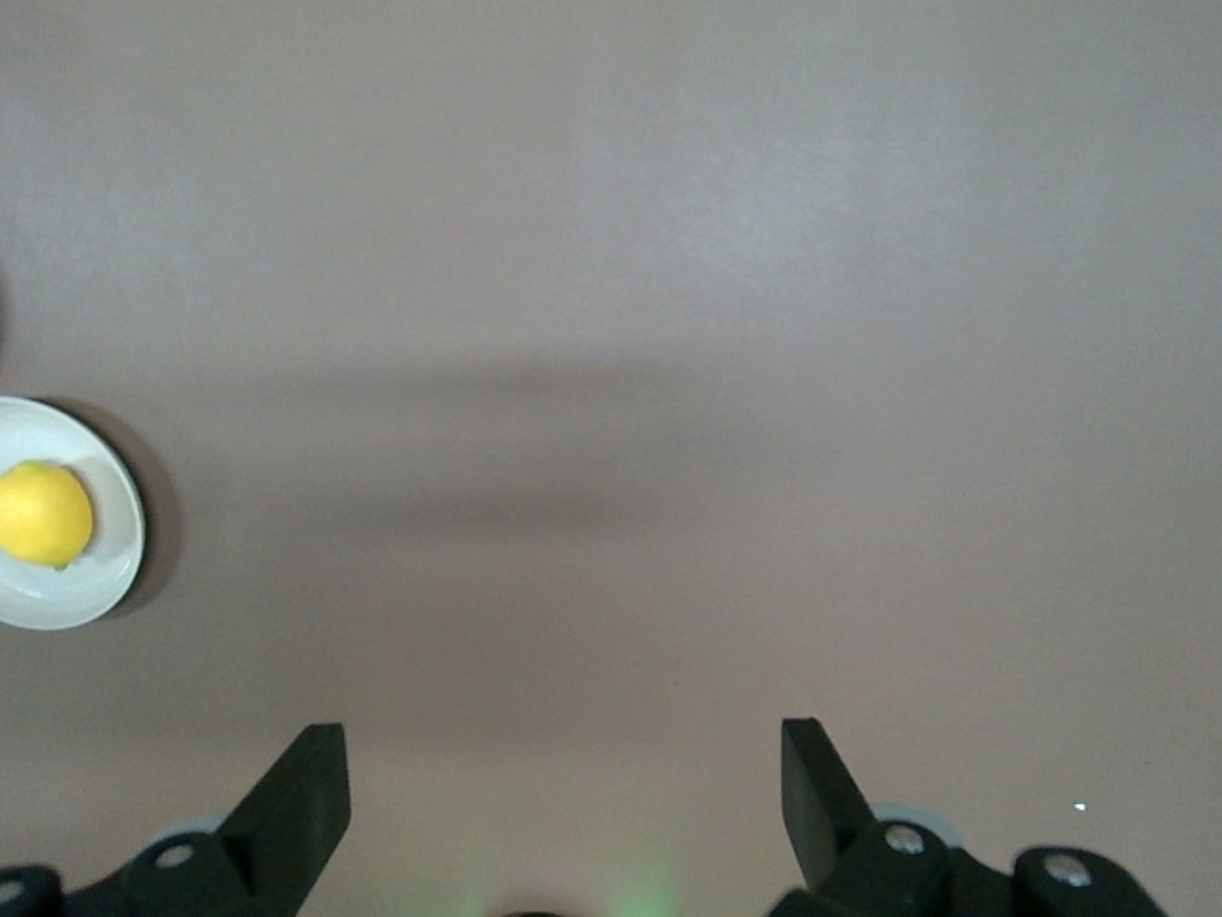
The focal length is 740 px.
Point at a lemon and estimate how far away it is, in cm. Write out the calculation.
Position in the image: (44, 501)
Edge pixels: (46, 463), (46, 564)
Apparent size = 564 - 463 = 101 px
Physical size ≈ 8.0 cm
Depth = focal length × physical size / apparent size = 740 × 8.0 / 101 = 58.6 cm
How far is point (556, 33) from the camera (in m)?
0.514
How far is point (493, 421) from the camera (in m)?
0.585
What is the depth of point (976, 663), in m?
0.610
